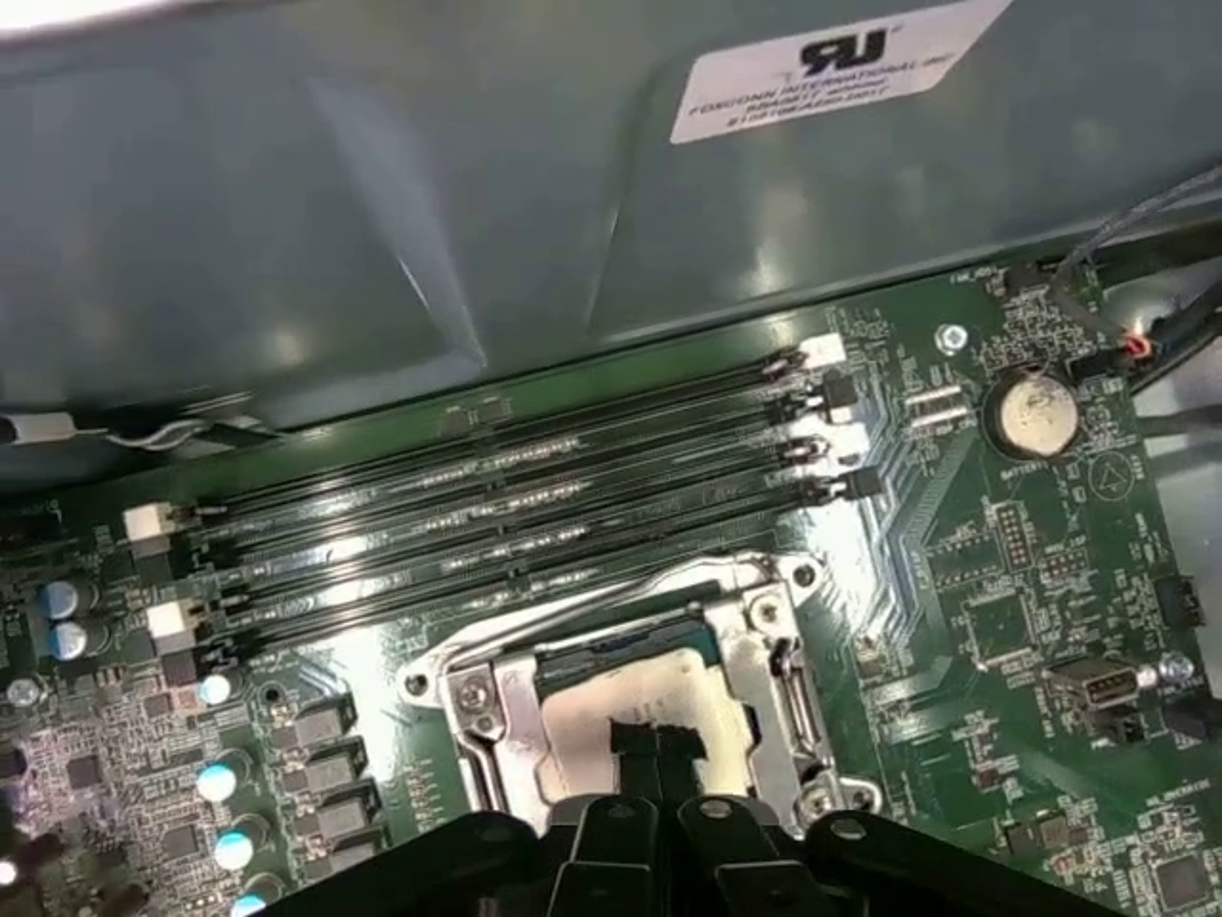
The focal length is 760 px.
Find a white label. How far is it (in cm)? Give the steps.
Location: (821, 71)
Edges: (682, 101), (979, 37)
Span in the image = √((979 - 682)² + (101 - 37)²) = 304 px
Actual span ≈ 3.1 cm
Depth = focal length · actual span / span in the image = 760 · 3.1 / 304 = 7.8 cm
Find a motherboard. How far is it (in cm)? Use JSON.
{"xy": [884, 491], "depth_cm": 18.9}
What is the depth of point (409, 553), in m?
0.177
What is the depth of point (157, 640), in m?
0.156
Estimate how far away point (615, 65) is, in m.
0.063
